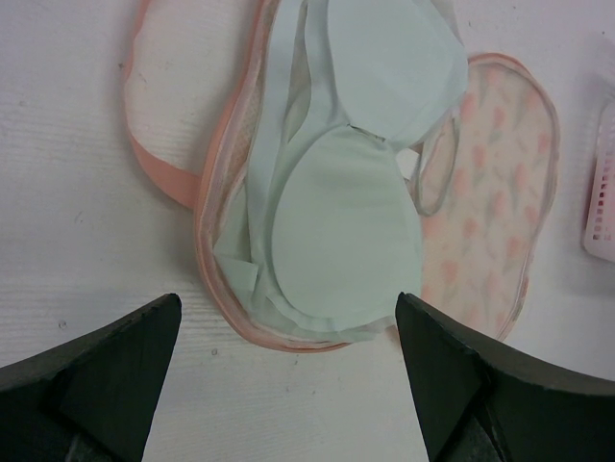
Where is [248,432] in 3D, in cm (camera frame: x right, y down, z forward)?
(-4.8, 14.4, 27.1)

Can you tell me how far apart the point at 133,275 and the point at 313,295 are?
0.374ft

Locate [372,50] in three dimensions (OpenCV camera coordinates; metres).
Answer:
(0.040, -0.126, 0.255)

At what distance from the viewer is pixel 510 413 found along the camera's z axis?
68 mm

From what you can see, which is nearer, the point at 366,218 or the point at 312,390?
the point at 366,218

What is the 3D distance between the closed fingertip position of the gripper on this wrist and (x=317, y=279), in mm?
104

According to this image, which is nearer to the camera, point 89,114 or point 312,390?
point 89,114

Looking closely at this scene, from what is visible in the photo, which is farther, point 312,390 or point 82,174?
point 312,390

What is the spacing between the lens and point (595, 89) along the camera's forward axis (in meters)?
0.467

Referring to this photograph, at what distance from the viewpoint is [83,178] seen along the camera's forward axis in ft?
0.696

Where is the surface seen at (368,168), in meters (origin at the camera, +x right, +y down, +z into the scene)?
(0.037, -0.044, 0.256)

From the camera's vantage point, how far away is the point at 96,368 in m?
0.086

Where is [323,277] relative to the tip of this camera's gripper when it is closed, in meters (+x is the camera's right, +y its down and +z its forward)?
(0.015, 0.005, 0.106)

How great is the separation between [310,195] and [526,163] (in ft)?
0.957

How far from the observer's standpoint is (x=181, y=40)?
0.759 ft

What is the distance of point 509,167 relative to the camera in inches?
15.45

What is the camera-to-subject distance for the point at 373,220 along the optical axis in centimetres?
26.9

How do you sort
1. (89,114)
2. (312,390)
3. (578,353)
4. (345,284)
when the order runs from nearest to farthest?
(89,114)
(345,284)
(312,390)
(578,353)

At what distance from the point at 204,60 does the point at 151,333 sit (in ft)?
0.619

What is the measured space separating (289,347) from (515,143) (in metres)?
0.322

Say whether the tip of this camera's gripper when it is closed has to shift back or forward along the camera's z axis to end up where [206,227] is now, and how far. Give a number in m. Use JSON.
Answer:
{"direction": "forward", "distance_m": 0.068}

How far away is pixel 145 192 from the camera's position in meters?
0.228

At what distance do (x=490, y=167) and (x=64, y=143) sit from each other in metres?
0.361

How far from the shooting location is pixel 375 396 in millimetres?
325

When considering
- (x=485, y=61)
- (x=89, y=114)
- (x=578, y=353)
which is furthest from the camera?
(x=578, y=353)

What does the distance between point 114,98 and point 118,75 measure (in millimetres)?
14

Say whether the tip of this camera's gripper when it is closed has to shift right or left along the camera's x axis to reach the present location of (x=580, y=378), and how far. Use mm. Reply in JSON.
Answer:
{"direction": "right", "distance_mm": 57}
